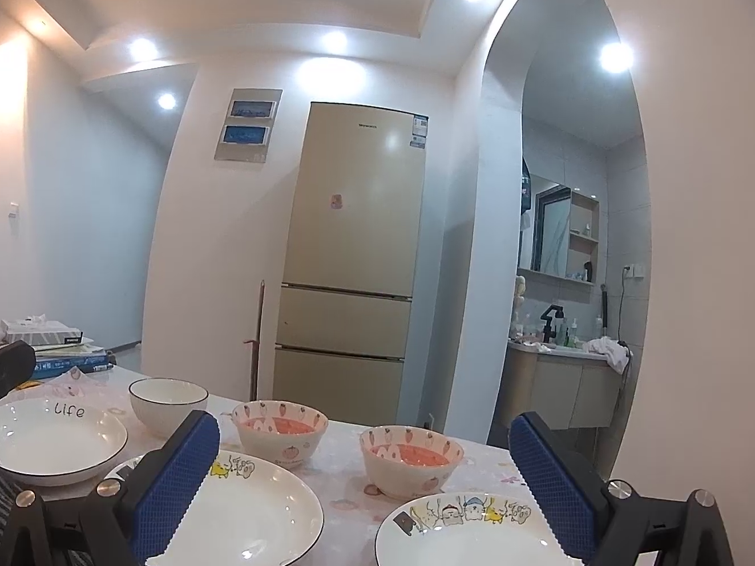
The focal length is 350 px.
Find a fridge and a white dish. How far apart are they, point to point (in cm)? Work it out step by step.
Fridge: pixel (356, 206), depth: about 134.8 cm
White dish: pixel (480, 564), depth: about 24.0 cm
Gap across the image: about 65.7 cm
Depth gap = 134.8 - 24.0 = 110.8 cm
Straight-line distance = sqrt(gap across the image^2 + depth gap^2) = sqrt(65.7^2 + 110.8^2) = 128.8 cm
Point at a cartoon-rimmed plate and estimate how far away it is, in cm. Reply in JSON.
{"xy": [251, 517], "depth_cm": 27.1}
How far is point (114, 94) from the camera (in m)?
1.986
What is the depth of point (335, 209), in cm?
134.3
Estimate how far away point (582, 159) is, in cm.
192.7
